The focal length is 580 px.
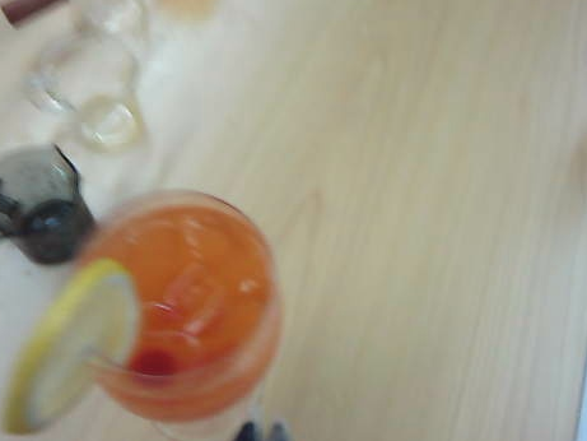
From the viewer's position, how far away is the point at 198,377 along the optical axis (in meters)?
0.19

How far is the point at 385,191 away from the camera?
0.44 meters

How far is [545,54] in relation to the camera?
51.3cm

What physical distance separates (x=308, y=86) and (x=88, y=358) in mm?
344

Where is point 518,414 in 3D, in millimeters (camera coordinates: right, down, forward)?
(148, 128, 377)

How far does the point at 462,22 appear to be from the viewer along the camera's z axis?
0.52 meters

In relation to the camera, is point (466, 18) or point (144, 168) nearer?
point (144, 168)

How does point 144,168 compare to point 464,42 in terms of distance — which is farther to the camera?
point 464,42

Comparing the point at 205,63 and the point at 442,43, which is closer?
the point at 205,63

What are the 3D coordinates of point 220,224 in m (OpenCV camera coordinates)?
(-0.027, 0.002, 0.215)

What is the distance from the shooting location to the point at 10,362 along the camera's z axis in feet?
1.20

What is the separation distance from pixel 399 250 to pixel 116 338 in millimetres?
269

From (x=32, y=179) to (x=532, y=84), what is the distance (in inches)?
15.89

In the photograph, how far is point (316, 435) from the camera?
1.186 ft

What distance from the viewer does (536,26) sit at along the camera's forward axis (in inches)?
20.73

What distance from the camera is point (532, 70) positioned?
1.652ft

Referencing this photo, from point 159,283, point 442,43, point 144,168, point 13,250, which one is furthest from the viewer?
point 442,43

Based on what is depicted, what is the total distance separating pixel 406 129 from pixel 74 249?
26.5 cm

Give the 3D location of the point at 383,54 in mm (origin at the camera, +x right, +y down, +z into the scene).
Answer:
(78, -144, 496)

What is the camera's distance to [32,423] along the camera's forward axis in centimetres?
16.2

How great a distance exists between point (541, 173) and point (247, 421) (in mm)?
295

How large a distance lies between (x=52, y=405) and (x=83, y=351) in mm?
17

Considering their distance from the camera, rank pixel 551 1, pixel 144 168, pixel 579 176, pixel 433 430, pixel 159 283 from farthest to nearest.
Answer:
pixel 551 1
pixel 579 176
pixel 144 168
pixel 433 430
pixel 159 283
